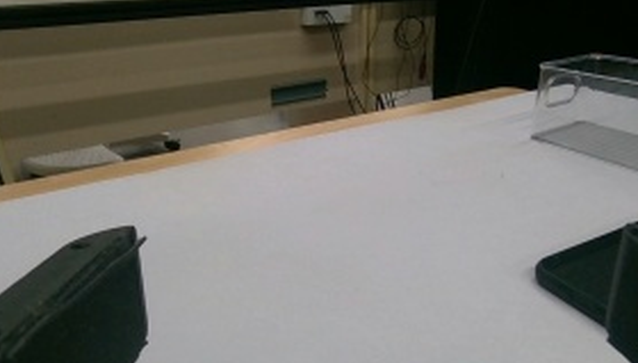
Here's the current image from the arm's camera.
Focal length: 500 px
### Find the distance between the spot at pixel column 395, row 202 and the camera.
37.8 cm

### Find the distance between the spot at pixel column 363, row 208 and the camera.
36.8 cm

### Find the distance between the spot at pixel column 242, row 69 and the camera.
155.5 cm

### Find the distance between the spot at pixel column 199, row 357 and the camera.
22.8 cm

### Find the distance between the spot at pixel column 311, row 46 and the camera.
164.6 cm

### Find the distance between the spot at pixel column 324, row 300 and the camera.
26.6 cm

